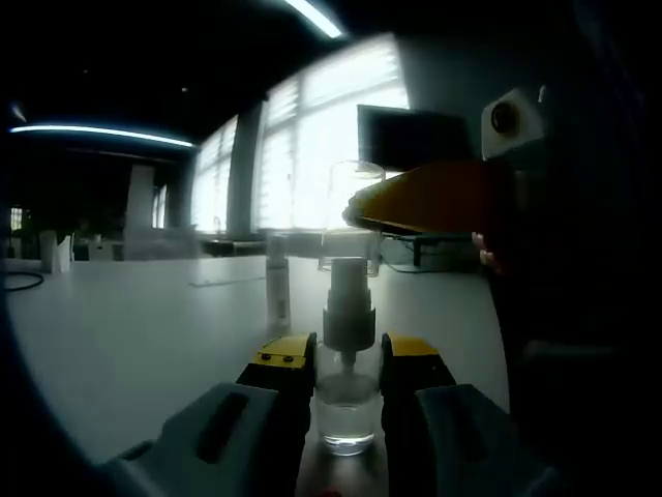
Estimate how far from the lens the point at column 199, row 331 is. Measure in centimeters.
Around 21.9cm
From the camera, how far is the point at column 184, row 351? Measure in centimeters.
Around 16.4cm
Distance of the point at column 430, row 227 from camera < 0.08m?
Yes
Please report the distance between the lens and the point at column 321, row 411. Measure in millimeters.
Around 114mm
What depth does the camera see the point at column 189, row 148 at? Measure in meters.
Around 3.237m
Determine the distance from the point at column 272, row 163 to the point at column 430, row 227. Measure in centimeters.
Around 226.1cm
